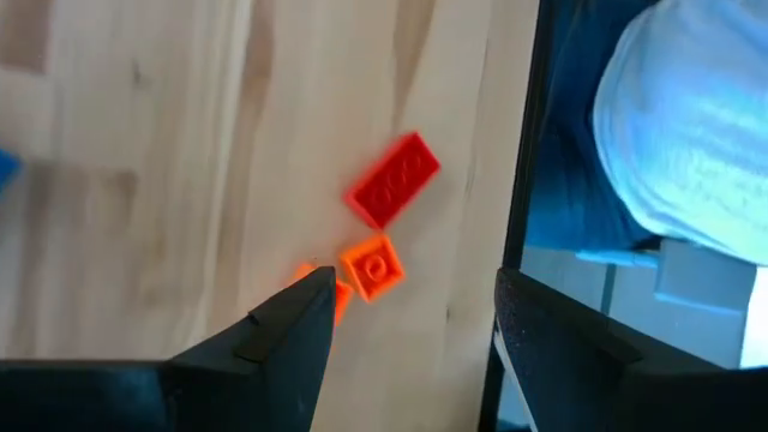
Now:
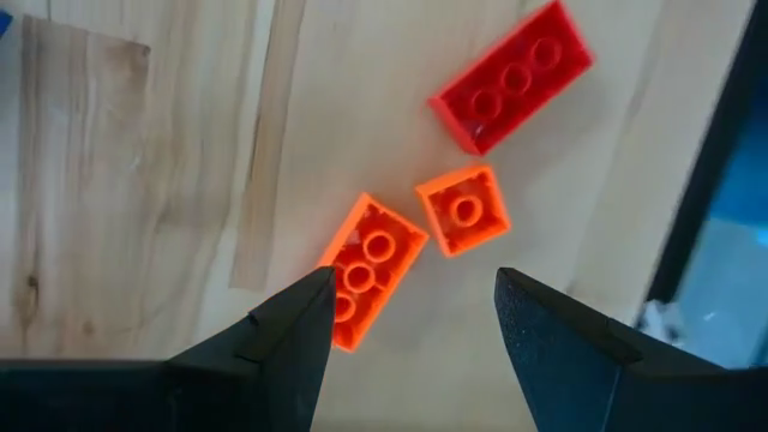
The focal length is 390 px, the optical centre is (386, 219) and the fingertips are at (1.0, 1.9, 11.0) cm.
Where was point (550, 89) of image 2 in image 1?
[417, 185]
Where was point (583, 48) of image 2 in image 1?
[434, 159]
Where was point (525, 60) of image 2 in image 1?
[400, 168]
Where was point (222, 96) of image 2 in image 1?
[195, 204]
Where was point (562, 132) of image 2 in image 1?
[427, 209]
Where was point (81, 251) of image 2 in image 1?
[74, 334]
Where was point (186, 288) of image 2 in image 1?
[168, 351]
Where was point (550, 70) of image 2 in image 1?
[415, 173]
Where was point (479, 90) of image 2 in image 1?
[375, 189]
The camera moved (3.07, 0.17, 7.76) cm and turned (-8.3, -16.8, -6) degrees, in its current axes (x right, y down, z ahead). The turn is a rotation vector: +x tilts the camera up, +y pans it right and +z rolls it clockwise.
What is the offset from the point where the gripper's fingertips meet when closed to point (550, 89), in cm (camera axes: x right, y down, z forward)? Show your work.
In image 1: (417, 185)
Lens distortion: small
Corrected for the turn = (417, 185) rotated by (8.3, 16.8, 6) degrees = (548, 132)
Shift in y = 132 - 89 = 43 px
Pixels from centre = 132 - 219 = -87 px
Depth = (focal length * move down - pixels from centre * move ahead) / shift = (390 * 0.17 - (-87) * 7.76) / 43 = (66.3 - (-675.12)) / 43 = 741.42 / 43 = 17.2 cm
Right of the camera = (x - centre x) * depth / focal length = (550 - 386) * 17.2 / 390 = 7.2 cm
Down from the camera = (y - centre y) * depth / focal length = (89 - 219) * 17.2 / 390 = -5.7 cm
From the fingertips = (right, down, depth) - fingertips = (7.2, -5.7, 17.2) - (1.0, 1.9, 11.0) = (6.2, -7.6, 6.2) cm
Is that point where the fingertips would close? no
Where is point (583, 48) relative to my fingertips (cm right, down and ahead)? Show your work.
In image 1: (434, 159)
Lens distortion: small
Corrected for the turn = (434, 159) rotated by (8.3, 16.8, 6) degrees = (572, 104)
Shift in y = 104 - 48 = 56 px
Pixels from centre = 104 - 219 = -115 px
Depth = (focal length * move down - pixels from centre * move ahead) / shift = (390 * 0.17 - (-115) * 7.76) / 56 = (66.3 - (-892.4)) / 56 = 958.7 / 56 = 17.1 cm
Right of the camera = (x - centre x) * depth / focal length = (583 - 386) * 17.1 / 390 = 8.6 cm
Down from the camera = (y - centre y) * depth / focal length = (48 - 219) * 17.1 / 390 = -7.5 cm
From the fingertips = (right, down, depth) - fingertips = (8.6, -7.5, 17.1) - (1.0, 1.9, 11.0) = (7.6, -9.4, 6.1) cm
Is that point where the fingertips would close? no
